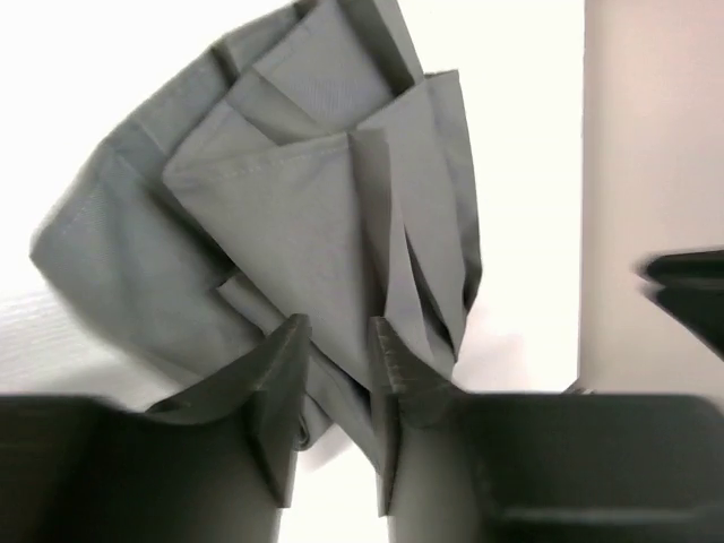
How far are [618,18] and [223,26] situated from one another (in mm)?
659

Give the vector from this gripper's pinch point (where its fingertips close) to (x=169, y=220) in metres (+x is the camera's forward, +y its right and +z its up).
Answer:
(0.081, -0.090, 0.045)

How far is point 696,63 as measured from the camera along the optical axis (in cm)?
60.0

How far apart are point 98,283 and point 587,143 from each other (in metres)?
0.724

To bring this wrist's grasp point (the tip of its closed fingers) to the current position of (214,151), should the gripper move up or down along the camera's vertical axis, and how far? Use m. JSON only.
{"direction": "up", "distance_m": 0.082}

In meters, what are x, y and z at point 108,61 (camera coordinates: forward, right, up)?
(0.210, -0.117, 0.102)

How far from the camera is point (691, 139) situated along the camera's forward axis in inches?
24.10

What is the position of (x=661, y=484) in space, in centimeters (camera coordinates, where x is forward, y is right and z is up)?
(2.9, 2.0, -1.4)

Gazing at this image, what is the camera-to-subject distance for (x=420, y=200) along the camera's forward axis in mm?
367

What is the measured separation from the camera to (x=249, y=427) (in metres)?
0.070

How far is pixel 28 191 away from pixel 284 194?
12.2 centimetres

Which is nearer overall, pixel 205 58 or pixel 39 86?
pixel 39 86

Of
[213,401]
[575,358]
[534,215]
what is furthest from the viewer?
[575,358]

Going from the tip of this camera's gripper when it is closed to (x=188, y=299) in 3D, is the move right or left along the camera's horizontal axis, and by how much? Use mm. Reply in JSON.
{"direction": "left", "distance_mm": 86}

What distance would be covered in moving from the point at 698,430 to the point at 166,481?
5.0cm

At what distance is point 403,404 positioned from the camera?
0.075 meters

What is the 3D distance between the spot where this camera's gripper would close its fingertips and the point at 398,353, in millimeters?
47

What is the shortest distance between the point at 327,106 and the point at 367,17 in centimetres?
7.7

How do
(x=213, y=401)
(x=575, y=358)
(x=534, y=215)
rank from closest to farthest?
(x=213, y=401) → (x=534, y=215) → (x=575, y=358)

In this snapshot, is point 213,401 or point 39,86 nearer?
point 213,401

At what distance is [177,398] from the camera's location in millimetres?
78

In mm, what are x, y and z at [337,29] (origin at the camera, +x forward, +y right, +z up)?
(302, -11, 168)

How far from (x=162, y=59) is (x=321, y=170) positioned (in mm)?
105

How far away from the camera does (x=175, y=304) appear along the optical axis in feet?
0.791

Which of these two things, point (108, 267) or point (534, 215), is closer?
point (108, 267)

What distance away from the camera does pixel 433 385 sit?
0.086 meters

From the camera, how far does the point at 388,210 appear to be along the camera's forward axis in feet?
1.021
